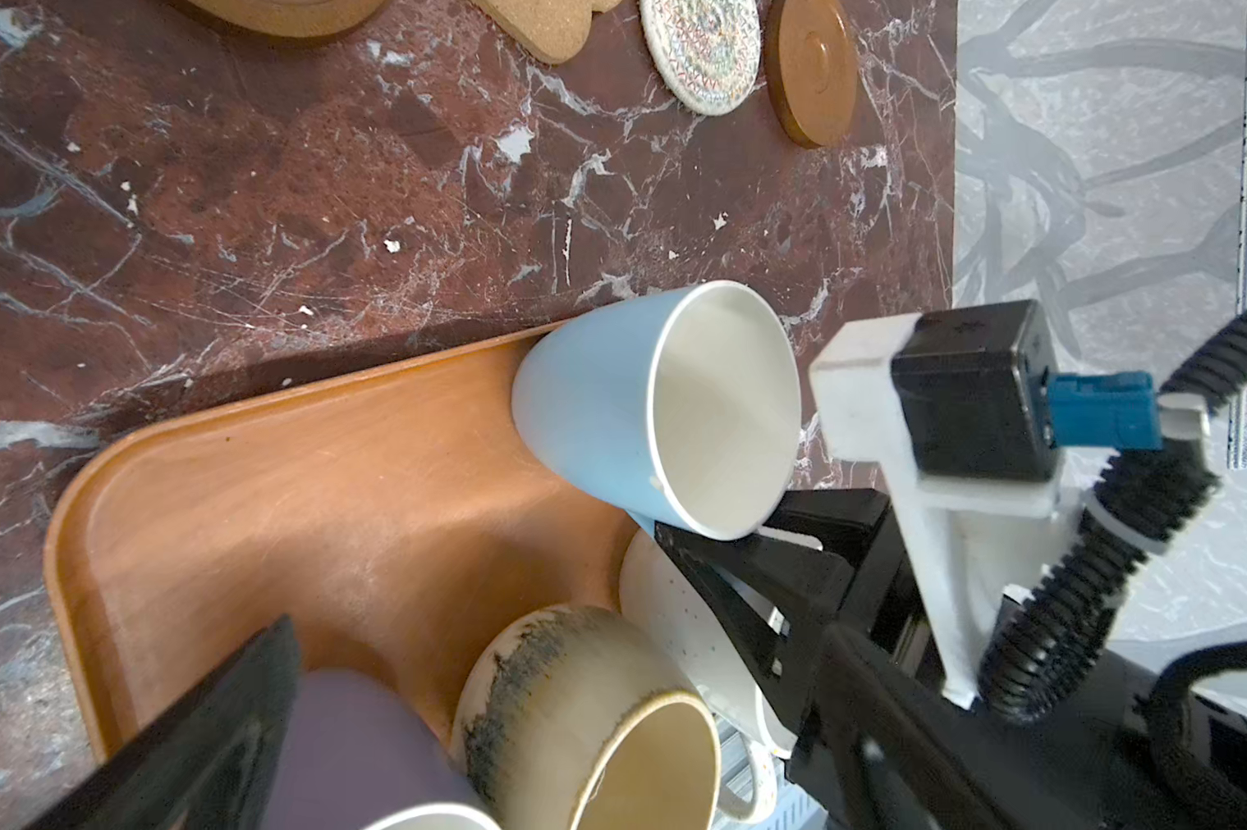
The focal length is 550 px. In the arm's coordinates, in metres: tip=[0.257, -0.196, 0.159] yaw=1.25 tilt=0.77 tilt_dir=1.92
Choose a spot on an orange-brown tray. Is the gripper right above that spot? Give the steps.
Orange-brown tray: at (357, 502)
Spot straight below the gripper: (312, 479)
Offset right in the picture: about 0.017 m
Offset up in the picture: about -0.012 m
Picture right, in the arm's axes = (cos(yaw), sin(yaw)) = (cos(1.25), sin(1.25)) = (0.315, 0.949)
Picture up, in the arm's axes = (-sin(yaw), cos(yaw)) = (-0.949, 0.315)
Move = offset right * picture right + offset up * picture up = 0.017 * (0.315, 0.949) + (-0.012) * (-0.949, 0.315) = (0.017, 0.012) m
Goal = tip + move = (0.257, -0.196) + (0.017, 0.012) = (0.274, -0.184) m
Length of the move = sqrt(0.017^2 + 0.012^2) = 0.021 m
Lined up (within 0.02 m)? 0.021 >= 0.02, so no
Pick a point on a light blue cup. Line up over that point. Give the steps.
Light blue cup: at (642, 410)
Spot straight below the gripper: (312, 479)
Offset right in the picture: about 0.073 m
Offset up in the picture: about 0.028 m
Picture right, in the arm's axes = (cos(yaw), sin(yaw)) = (cos(1.25), sin(1.25)) = (0.315, 0.949)
Picture up, in the arm's axes = (-sin(yaw), cos(yaw)) = (-0.949, 0.315)
Move = offset right * picture right + offset up * picture up = 0.073 * (0.315, 0.949) + 0.028 * (-0.949, 0.315) = (-0.004, 0.078) m
Goal = tip + move = (0.257, -0.196) + (-0.004, 0.078) = (0.253, -0.118) m
Length of the move = sqrt((-0.004)^2 + 0.078^2) = 0.078 m
Lined up before moving (within 0.02 m)? 0.078 >= 0.02, so no
